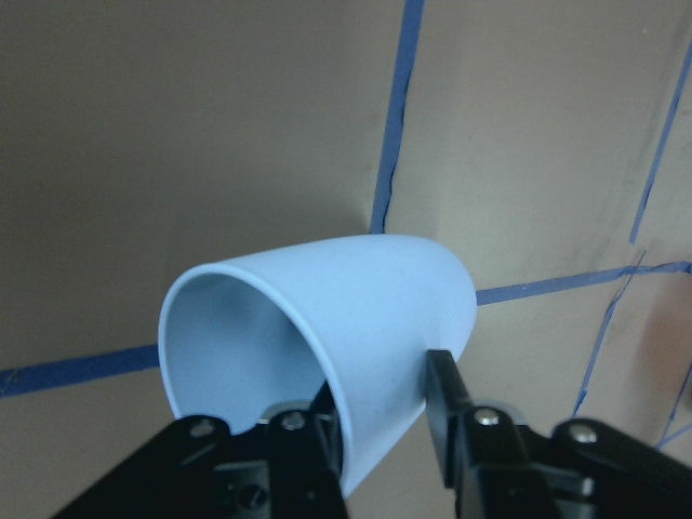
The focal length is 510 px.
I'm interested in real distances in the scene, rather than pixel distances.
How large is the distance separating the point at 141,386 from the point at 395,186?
0.133m

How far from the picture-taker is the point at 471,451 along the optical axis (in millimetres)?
99

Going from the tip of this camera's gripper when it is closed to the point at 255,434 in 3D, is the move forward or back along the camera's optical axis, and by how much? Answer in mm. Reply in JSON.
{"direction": "back", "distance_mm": 51}

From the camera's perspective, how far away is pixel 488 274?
0.948 ft

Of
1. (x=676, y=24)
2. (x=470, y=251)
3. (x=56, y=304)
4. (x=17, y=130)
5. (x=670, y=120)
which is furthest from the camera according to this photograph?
(x=670, y=120)

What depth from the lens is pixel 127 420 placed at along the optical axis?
19.3cm

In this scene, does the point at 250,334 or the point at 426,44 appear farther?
the point at 426,44

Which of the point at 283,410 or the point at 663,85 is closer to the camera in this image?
the point at 283,410

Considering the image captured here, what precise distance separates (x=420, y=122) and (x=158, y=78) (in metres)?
0.112

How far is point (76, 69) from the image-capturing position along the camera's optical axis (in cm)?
14.6

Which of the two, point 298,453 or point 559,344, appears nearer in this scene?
point 298,453

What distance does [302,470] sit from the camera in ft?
0.302

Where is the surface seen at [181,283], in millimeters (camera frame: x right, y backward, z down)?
(-52, -152, 8)

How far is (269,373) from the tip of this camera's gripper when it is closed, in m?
0.056

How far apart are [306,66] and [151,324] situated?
0.110 metres

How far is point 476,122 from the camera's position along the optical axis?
24.3 centimetres

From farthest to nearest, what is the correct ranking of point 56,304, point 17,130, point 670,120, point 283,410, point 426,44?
point 670,120, point 426,44, point 56,304, point 17,130, point 283,410

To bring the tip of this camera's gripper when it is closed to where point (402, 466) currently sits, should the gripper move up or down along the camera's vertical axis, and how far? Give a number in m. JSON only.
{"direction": "down", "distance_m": 0.088}

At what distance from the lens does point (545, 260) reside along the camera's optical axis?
1.041ft

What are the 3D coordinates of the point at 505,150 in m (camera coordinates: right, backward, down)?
(0.078, -0.262, -0.055)

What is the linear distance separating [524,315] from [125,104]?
0.262 m

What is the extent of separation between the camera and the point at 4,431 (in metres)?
0.169

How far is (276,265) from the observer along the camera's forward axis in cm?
13.9

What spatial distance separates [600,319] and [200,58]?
34.8cm

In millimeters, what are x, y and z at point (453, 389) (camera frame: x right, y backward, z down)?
(25, -128, 33)

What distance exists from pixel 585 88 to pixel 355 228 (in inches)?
6.42

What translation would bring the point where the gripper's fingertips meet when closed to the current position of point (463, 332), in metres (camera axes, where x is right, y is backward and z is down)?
(0.029, -0.031, -0.011)
